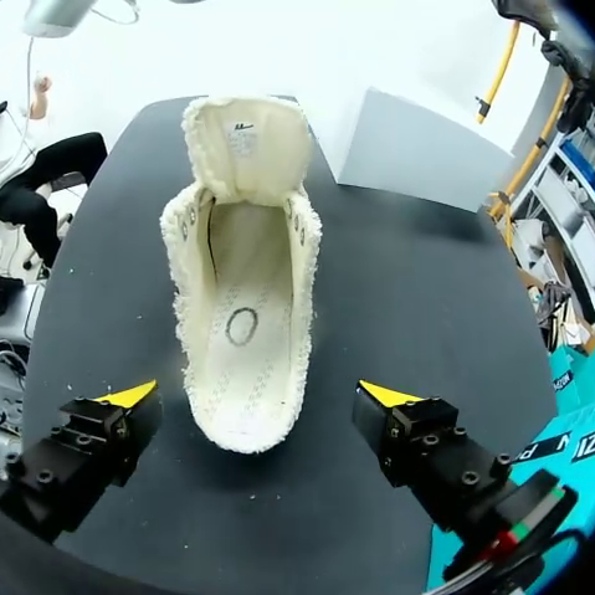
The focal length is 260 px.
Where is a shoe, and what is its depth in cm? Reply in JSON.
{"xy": [240, 287], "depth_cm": 21.4}
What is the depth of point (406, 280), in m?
0.245
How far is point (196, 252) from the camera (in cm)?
16.6
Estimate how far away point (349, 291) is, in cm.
23.3
